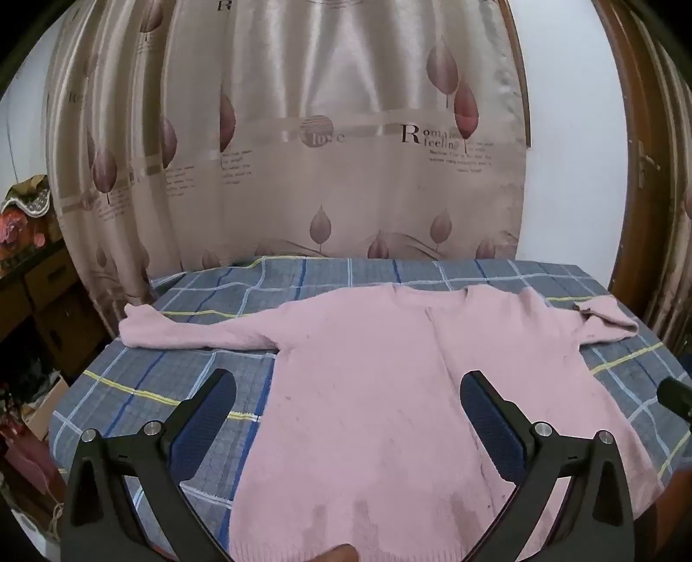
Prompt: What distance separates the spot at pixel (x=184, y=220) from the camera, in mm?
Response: roughly 586 millimetres

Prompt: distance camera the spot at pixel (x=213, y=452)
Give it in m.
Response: roughly 0.217 metres

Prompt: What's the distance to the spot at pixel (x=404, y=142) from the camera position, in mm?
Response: roughly 485 millimetres

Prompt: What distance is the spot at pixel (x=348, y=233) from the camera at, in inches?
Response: roughly 24.7 inches

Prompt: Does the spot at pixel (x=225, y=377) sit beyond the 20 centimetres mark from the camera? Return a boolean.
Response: false

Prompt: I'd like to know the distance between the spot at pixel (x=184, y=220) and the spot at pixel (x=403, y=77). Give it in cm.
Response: roughly 62.5 centimetres

